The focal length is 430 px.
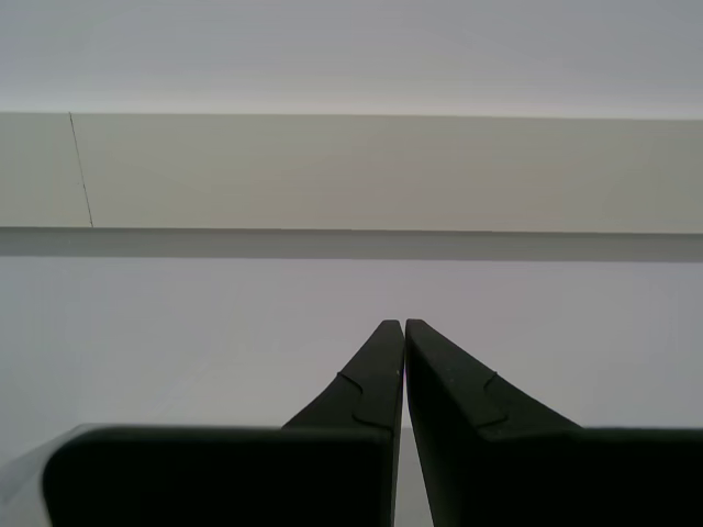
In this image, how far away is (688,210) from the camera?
0.445 meters

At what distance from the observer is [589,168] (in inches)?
16.90

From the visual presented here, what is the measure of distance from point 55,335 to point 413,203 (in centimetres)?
45.8

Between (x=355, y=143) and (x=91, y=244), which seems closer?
(x=355, y=143)

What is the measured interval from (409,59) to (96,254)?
0.406 metres

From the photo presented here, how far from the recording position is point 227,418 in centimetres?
55.9

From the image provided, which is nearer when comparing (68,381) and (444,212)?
(444,212)

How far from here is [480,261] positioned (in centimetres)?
50.3

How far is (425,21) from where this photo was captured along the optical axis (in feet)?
1.327

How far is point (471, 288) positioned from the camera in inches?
20.17

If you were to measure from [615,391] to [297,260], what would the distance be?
440mm

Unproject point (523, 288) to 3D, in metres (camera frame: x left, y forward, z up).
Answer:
(-0.194, 0.513, -0.025)

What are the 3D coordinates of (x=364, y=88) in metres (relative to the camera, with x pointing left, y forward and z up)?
(-0.003, 0.421, 0.176)

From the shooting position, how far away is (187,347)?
0.528m

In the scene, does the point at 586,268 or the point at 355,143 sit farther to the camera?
the point at 586,268

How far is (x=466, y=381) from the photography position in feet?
0.231

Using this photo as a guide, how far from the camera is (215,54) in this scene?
411 millimetres

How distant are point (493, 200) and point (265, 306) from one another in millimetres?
285

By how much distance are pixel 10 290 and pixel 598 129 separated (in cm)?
66.9

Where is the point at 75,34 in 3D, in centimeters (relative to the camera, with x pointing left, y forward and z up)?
(27.1, 40.5, 22.1)

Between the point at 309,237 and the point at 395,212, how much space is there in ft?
0.364
